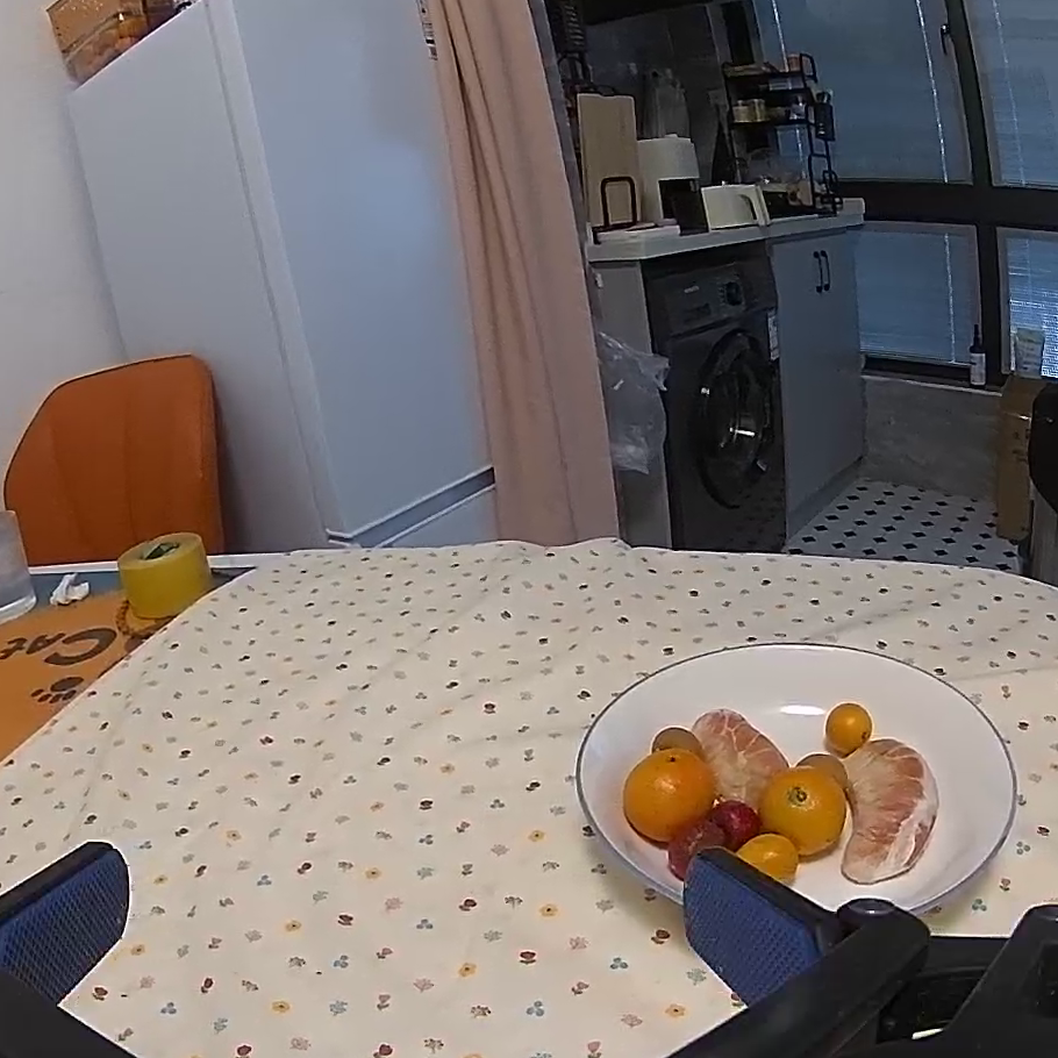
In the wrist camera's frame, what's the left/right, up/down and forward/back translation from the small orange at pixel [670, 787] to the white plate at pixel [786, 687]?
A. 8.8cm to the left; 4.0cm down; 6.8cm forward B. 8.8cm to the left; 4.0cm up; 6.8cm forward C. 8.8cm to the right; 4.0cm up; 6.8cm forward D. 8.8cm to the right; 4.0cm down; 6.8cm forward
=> C. 8.8cm to the right; 4.0cm up; 6.8cm forward
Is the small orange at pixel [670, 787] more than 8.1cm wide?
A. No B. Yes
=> A. No
